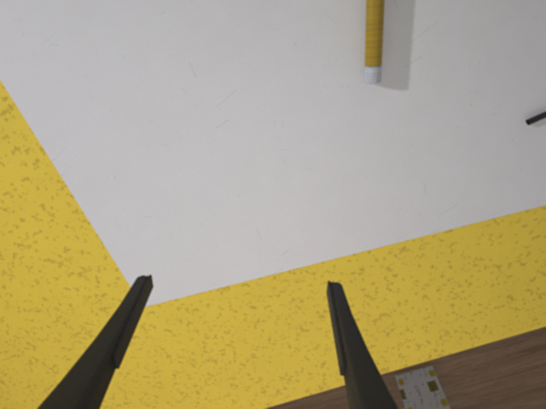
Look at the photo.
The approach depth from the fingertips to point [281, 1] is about 20.7 cm.
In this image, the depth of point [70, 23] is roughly 29.4 cm.
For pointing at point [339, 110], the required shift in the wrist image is up.
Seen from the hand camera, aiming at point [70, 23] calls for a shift up.
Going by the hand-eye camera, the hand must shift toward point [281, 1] up.
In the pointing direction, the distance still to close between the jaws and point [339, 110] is 20.4 cm.
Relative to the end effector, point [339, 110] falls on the right.
